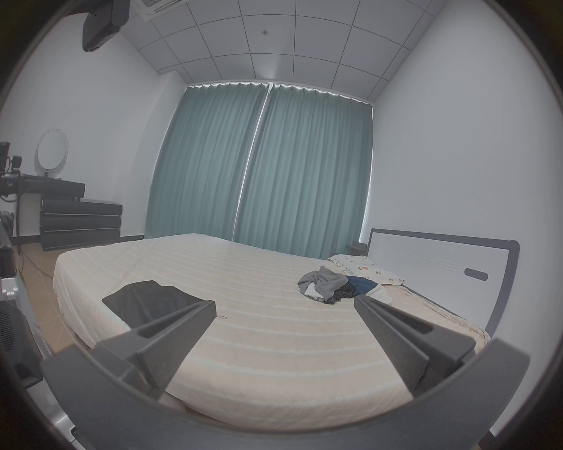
The image puts the surface at (181, 200) at a depth of 201cm.
The surface at (311, 332) lies at roughly 43cm from the camera.
Between the surface at (388, 218) and the surface at (359, 123), the greater distance from the camera belongs to the surface at (359, 123).
Between the surface at (357, 183) and the surface at (334, 323), the greater distance from the camera belongs to the surface at (357, 183).
Taking depth into account, the surface at (245, 226) and the surface at (334, 323) are 168cm apart.
Looking through the camera, the surface at (245, 226) is about 199cm away.
The surface at (359, 123) lies at a distance from the surface at (181, 200) of about 292cm.
In the real scene, the surface at (311, 332) and the surface at (388, 218) are separated by 143cm, point to point.
